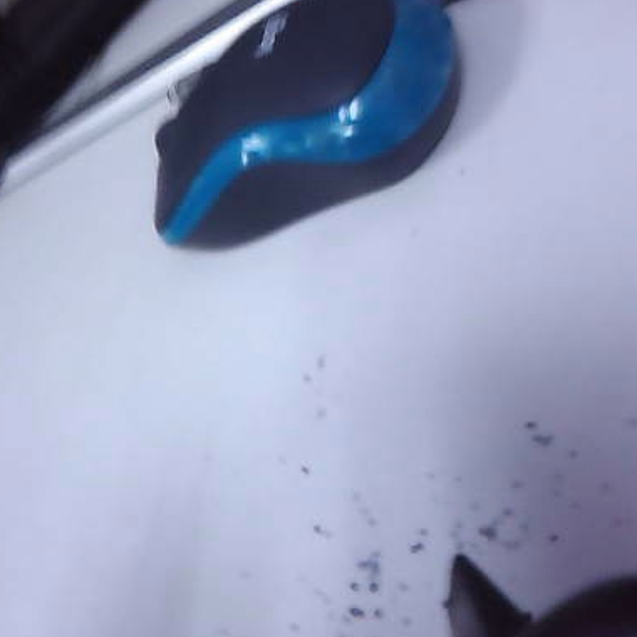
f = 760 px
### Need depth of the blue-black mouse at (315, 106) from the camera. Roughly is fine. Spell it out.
eighteen centimetres

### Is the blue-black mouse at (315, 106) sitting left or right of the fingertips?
right

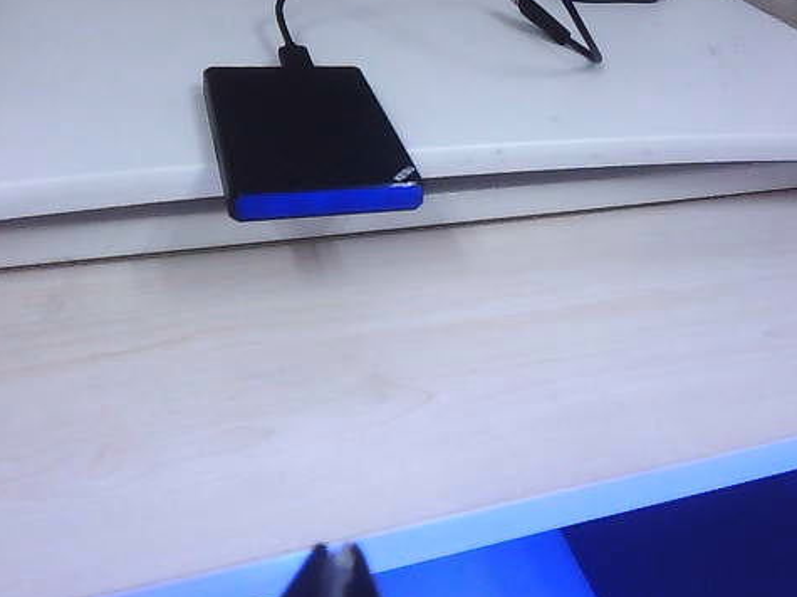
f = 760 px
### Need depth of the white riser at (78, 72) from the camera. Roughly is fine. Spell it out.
thirty-seven centimetres

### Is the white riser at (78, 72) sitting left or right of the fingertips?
left

